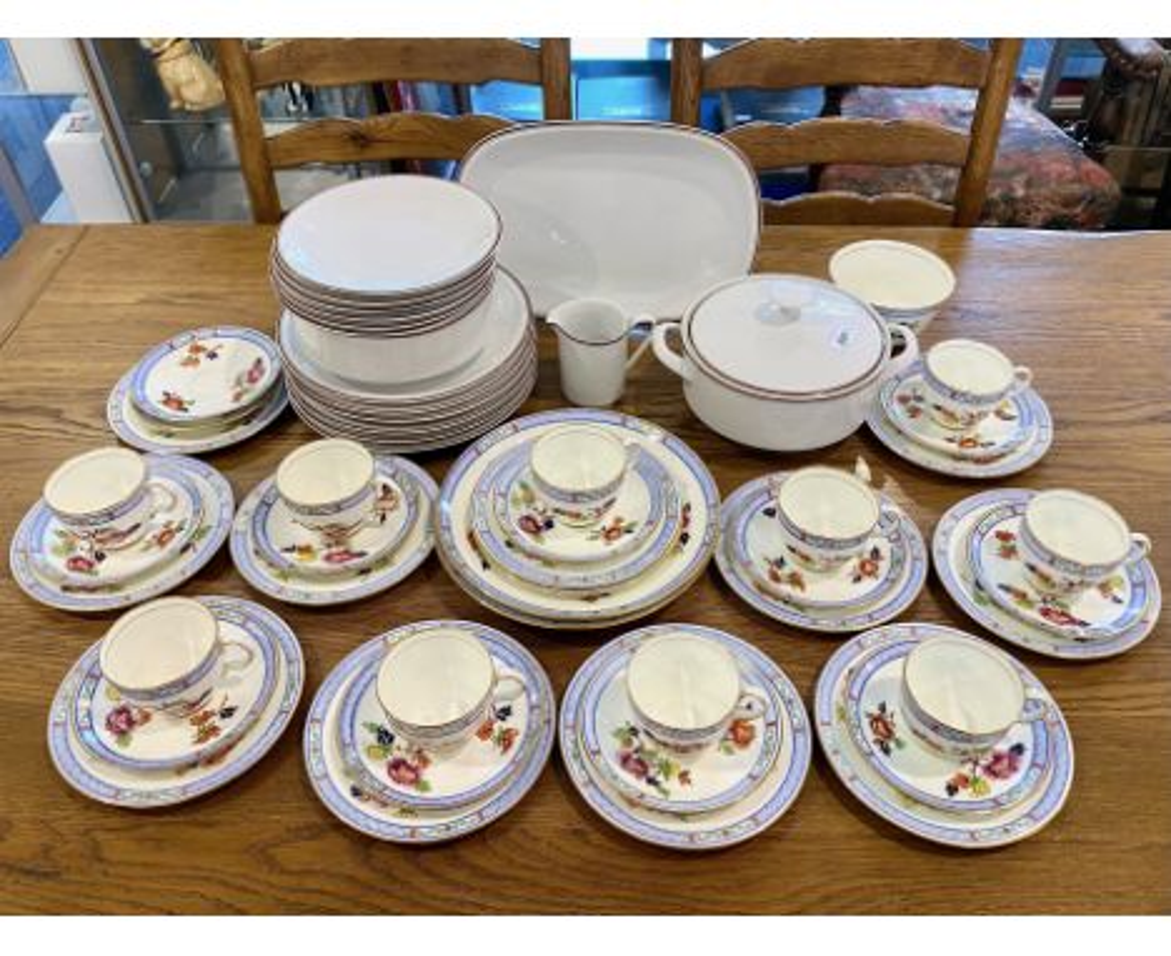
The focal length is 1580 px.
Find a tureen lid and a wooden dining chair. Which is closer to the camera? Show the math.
Tureen lid: at (786, 334), depth: about 142.9 cm
Wooden dining chair: at (856, 128), depth: about 177.6 cm
Depths: 142.9 < 177.6
Closer: tureen lid
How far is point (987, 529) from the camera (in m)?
1.38
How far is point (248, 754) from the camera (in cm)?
122.7
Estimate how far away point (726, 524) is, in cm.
139.4
